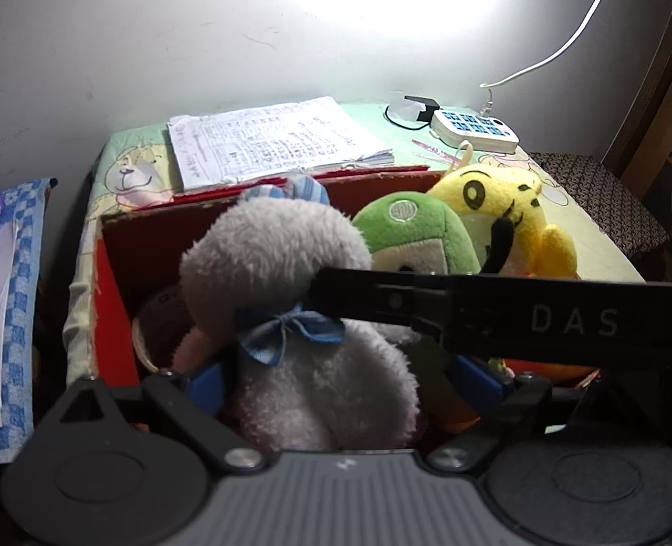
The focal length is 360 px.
Which one's nearer, the red cardboard box at (114, 294) or the spot at pixel (80, 109)? Answer in JSON.
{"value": "red cardboard box at (114, 294)"}
Depth to the spot at (276, 141), please. [millimeters] Answer in JSON.
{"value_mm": 448}
For this image, determine the depth of the cartoon-print tablecloth at (123, 170). [millimeters] Answer in JSON.
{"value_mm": 397}
How far is the white power strip at (477, 130) to the spot at (276, 141) in millimeters? Answer in JSON.
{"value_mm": 361}
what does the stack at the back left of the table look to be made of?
It looks like sheets of paper.
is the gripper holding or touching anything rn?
It looks to have its jaws around the fluffy grey plush toy with the blue bow, though firm contact isn't clear.
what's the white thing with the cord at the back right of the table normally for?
It's for plugging in several electrical devices at once.
